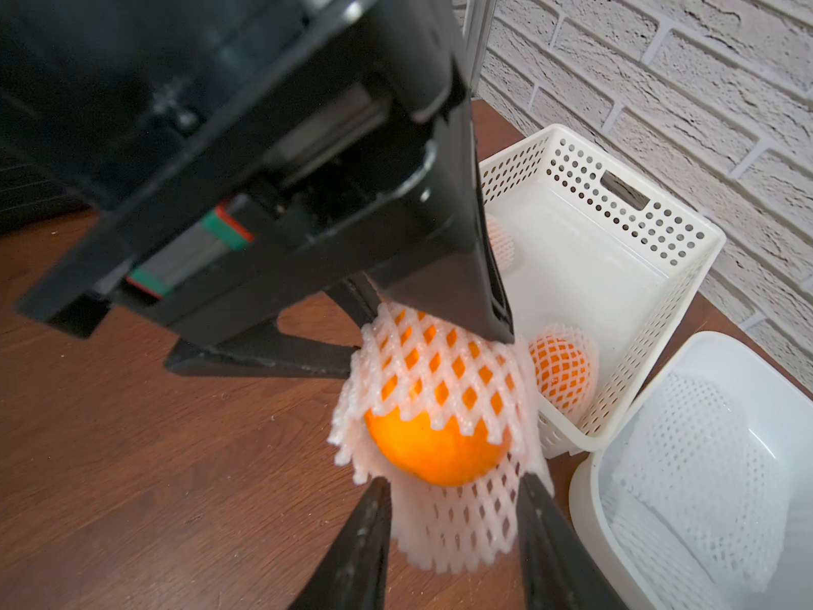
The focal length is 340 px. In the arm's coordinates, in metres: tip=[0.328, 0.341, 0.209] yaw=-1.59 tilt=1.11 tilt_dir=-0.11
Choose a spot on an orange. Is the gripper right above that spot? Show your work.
Orange: at (435, 450)
Spot straight below the gripper: (454, 499)
Offset right in the picture ≈ -0.007 m
Offset up in the picture ≈ 0.010 m
Picture right, in the arm's axes = (cos(yaw), sin(yaw)) = (cos(-1.59), sin(-1.59)) = (-0.019, -1.000)
Picture up, in the arm's axes = (-sin(yaw), cos(yaw)) = (1.000, -0.019)
Move = offset right · picture right + offset up · picture up = -0.007 · (-0.019, -1.000) + 0.010 · (1.000, -0.019) = (0.010, 0.007) m
Target = tip + move = (0.328, 0.341) + (0.010, 0.007) = (0.338, 0.348) m
Length of the move = √(0.010² + 0.007²) = 0.012 m
Lined up (within 0.02 m)? 0.012 < 0.02, so yes
